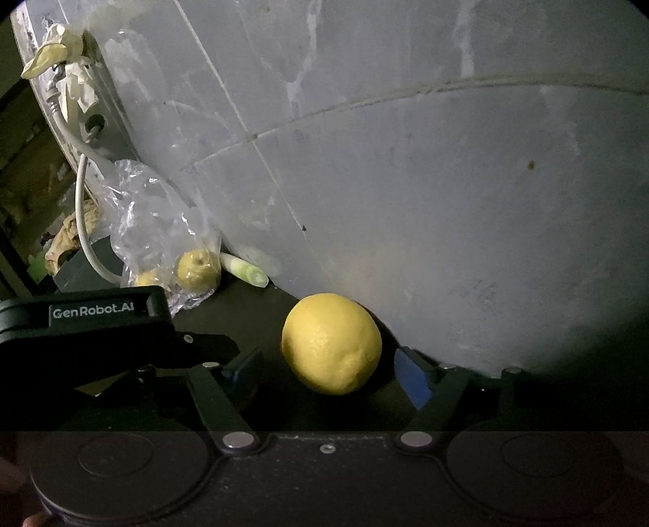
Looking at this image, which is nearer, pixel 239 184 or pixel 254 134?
pixel 254 134

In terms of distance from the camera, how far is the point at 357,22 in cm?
5.4

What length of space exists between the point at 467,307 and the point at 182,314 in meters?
0.34

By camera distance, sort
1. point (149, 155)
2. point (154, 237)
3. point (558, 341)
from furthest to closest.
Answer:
point (149, 155) → point (154, 237) → point (558, 341)

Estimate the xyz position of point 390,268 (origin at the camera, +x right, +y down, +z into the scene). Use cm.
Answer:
(2.6, -0.4, 12.7)

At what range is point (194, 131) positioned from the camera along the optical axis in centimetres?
18.5

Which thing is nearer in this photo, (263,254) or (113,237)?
(263,254)

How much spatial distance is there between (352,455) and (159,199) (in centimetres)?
35.8

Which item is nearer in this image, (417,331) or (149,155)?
(417,331)

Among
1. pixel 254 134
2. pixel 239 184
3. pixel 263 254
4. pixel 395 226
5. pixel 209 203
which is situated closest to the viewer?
pixel 395 226

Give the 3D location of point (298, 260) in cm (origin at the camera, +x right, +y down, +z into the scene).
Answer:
(-2.1, -1.2, 20.7)

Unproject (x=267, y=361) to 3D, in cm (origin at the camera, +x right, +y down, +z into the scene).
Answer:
(-4.9, 6.5, 22.6)

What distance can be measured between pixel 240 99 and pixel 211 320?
24.5 cm

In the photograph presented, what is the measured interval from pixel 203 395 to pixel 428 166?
8.8cm

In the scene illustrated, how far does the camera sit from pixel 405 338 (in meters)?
0.16

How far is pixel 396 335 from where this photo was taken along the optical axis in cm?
16.8

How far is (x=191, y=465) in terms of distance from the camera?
43mm

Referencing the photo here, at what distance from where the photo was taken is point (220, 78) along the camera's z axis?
11.5 centimetres

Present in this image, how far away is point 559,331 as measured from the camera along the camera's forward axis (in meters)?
0.07

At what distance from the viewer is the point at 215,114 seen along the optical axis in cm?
14.5

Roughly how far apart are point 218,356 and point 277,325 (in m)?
0.11

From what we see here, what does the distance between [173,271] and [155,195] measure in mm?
96

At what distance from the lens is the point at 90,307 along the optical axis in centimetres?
10.0
